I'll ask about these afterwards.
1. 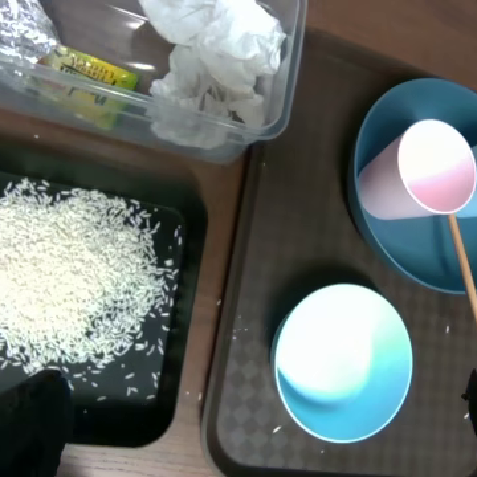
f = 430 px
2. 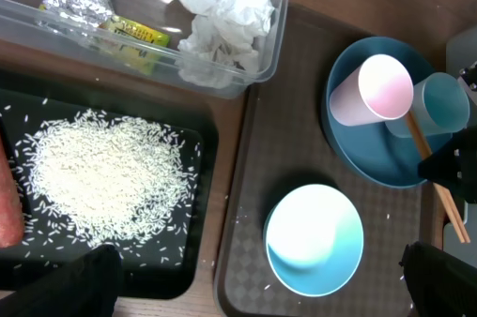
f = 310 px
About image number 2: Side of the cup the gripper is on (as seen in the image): left
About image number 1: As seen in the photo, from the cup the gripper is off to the left.
